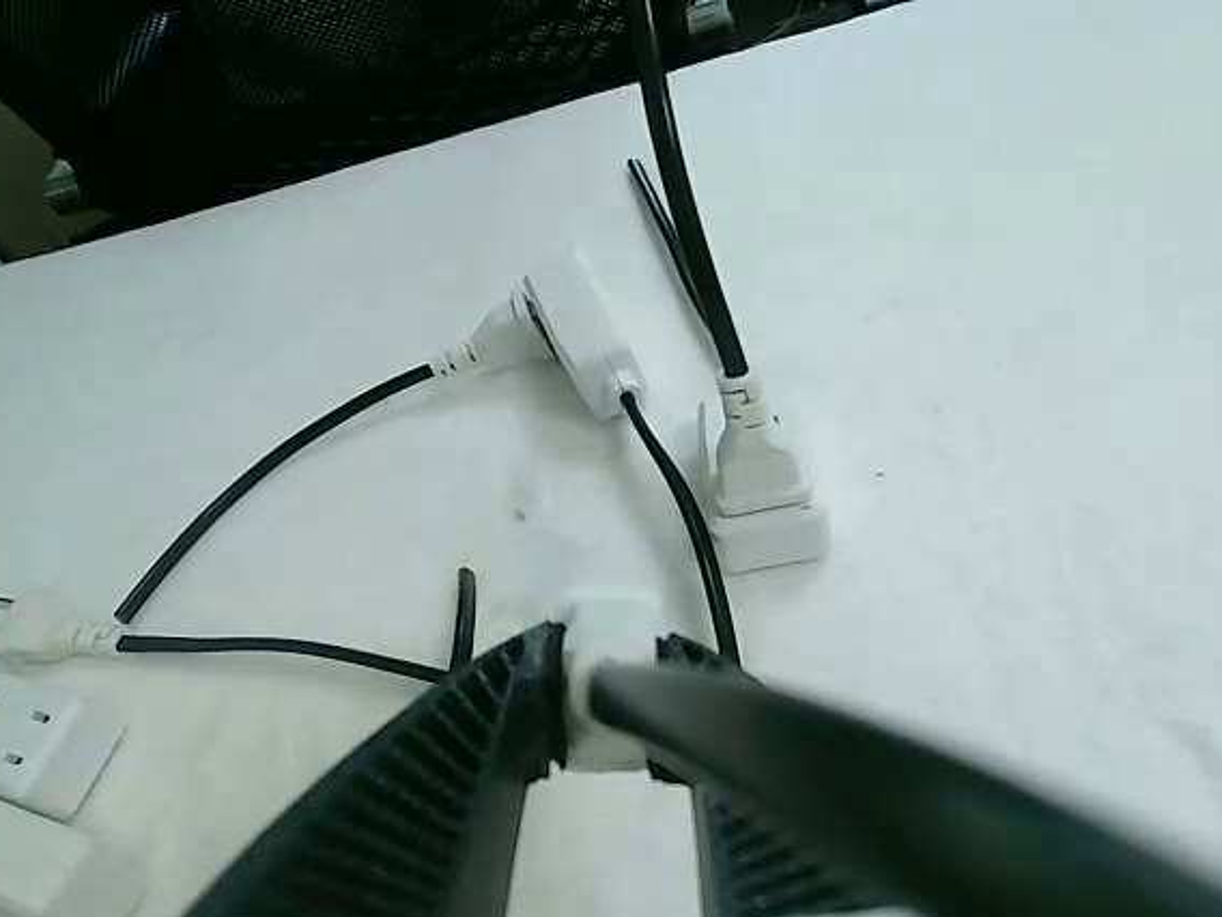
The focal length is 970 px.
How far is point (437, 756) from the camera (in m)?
0.107
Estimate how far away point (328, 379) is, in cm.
34.4
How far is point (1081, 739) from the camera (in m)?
0.212
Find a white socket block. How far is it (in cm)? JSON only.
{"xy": [33, 892], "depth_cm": 24.7}
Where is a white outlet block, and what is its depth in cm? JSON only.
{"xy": [29, 743], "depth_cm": 25.8}
